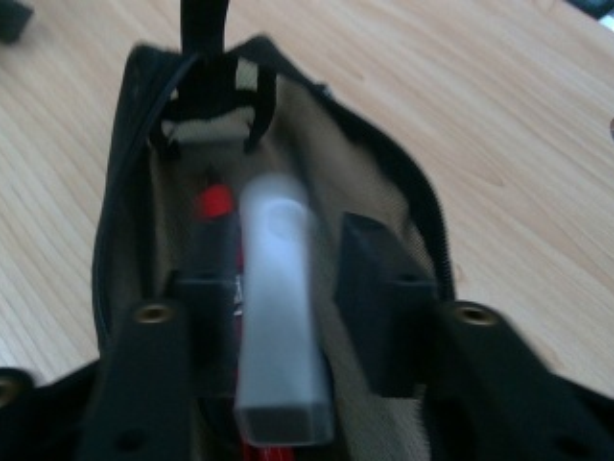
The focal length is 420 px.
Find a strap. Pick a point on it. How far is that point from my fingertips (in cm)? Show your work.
Where the fingertips would meet: pixel (279, 254), depth ≈ 11.2 cm
Strap: pixel (204, 43), depth ≈ 16.8 cm
Ahead = object depth - fingertip depth = 16.8 - 11.2 = 5.6 cm
Right of the fingertips ≈ -2.6 cm
Down from the fingertips ≈ -8.2 cm
Distance = sqrt(ahead^2 + right^2 + down^2) = sqrt(5.6^2 + (-2.6)^2 + (-8.2)^2) = 10.3 cm
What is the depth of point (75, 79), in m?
0.230
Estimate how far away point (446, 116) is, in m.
0.241
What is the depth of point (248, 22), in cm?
26.5
